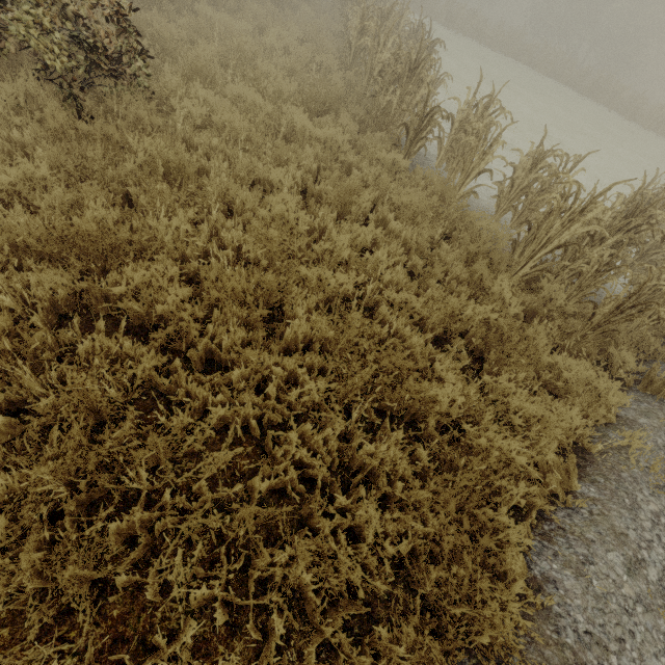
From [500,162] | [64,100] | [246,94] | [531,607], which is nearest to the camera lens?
[531,607]

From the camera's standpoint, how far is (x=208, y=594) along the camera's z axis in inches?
89.9

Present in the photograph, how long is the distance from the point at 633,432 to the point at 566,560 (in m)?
2.02

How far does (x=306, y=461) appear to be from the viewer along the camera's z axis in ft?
9.39

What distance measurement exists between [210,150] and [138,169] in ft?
4.12

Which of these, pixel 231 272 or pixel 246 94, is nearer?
pixel 231 272

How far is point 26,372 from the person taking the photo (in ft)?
7.93

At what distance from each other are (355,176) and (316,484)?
5443 millimetres

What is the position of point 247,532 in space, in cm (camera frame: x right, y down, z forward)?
(-65, 154, 256)

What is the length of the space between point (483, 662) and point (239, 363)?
284 cm

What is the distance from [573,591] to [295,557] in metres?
2.13

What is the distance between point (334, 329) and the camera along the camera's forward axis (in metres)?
3.74

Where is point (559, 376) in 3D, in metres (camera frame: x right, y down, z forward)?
(2.97, 0.58, 4.35)

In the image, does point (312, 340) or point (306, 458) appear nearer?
point (306, 458)

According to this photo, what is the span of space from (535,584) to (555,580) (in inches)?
6.1

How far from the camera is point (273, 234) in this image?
3.73m

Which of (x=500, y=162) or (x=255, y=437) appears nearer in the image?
(x=255, y=437)

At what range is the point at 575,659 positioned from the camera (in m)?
2.23

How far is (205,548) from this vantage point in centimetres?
243

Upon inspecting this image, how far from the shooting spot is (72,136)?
13.2ft

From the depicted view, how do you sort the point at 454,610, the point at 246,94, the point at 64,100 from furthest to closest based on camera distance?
the point at 246,94 > the point at 64,100 > the point at 454,610

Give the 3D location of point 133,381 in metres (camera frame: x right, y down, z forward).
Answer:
(-1.80, 0.45, 3.00)
